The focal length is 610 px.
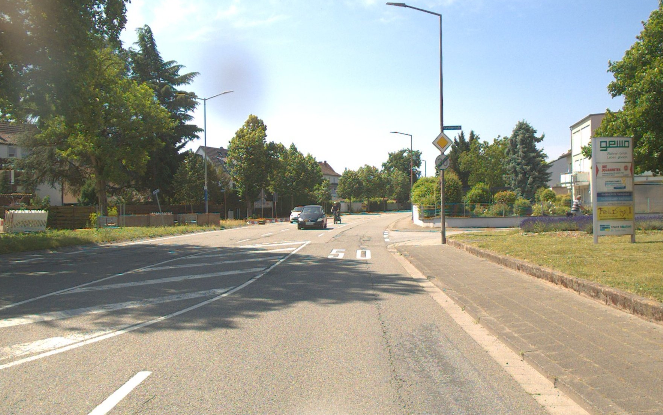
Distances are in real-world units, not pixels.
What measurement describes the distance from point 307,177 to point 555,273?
67.8m

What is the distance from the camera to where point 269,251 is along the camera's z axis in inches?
893

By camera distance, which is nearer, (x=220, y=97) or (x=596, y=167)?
(x=596, y=167)

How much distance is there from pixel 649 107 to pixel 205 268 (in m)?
15.5

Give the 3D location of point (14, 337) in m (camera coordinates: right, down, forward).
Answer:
(-3.76, 1.46, 7.25)

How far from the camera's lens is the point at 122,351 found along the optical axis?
21.9 ft

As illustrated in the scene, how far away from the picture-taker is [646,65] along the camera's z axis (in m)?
22.3

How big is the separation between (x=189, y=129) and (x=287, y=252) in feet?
145

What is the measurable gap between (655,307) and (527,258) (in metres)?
6.21

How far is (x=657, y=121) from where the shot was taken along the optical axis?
71.0 ft

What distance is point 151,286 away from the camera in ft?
39.4

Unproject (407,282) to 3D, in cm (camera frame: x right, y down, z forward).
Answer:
(165, 154, 1305)

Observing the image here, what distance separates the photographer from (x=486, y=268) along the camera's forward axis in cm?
1443

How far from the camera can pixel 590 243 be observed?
17.9 meters

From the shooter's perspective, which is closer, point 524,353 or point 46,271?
point 524,353

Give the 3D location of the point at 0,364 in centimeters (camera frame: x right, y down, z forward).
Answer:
(-324, 147, 600)

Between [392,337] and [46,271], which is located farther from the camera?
[46,271]

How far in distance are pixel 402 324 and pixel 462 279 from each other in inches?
194

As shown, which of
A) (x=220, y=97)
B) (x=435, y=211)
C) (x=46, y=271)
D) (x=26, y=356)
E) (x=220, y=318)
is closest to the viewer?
(x=26, y=356)

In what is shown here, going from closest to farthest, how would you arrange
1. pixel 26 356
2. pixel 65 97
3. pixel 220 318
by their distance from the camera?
pixel 26 356
pixel 220 318
pixel 65 97

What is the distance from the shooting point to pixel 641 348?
620 cm

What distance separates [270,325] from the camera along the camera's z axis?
8191mm

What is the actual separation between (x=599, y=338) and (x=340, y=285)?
6.36 metres
